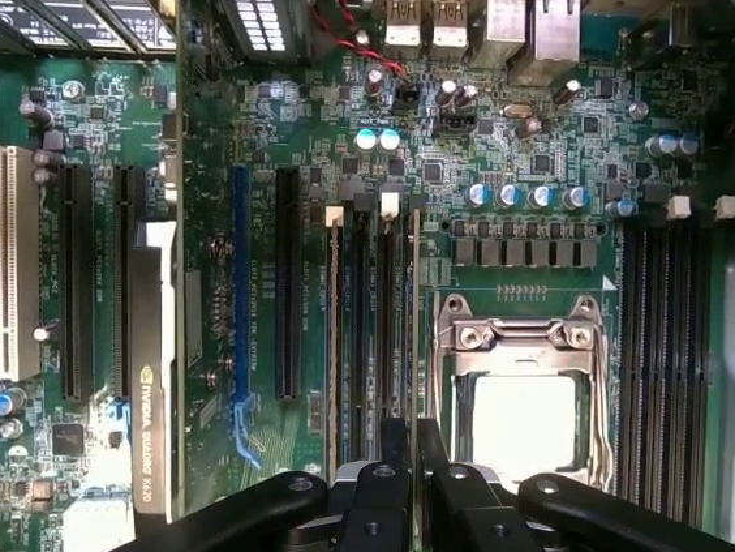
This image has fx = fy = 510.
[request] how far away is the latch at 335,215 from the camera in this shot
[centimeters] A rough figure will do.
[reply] Looks like 19 cm.
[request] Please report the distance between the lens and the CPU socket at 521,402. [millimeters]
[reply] 207 mm from the camera.
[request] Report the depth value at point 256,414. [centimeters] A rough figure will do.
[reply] Approximately 21 cm.
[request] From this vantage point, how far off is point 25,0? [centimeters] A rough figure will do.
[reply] The camera is 16 cm from point 25,0.
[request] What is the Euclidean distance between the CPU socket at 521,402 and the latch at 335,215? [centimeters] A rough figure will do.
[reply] My estimate is 11 cm.
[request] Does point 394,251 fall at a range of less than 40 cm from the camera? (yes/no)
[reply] yes
